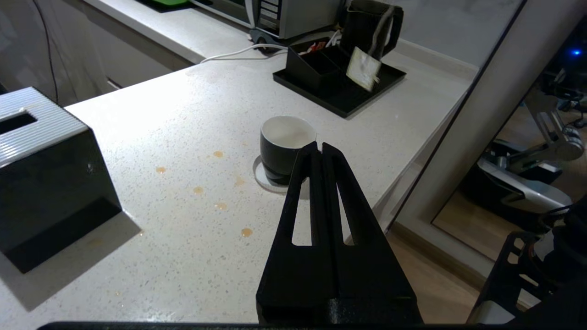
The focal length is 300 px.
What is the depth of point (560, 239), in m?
0.473
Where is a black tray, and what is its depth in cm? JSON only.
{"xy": [351, 97], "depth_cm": 78.4}
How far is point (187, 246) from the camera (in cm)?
42.6
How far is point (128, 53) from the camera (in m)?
1.237
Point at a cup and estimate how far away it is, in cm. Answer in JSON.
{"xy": [288, 133], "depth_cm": 49.1}
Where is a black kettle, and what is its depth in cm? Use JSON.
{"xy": [359, 38], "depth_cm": 79.2}
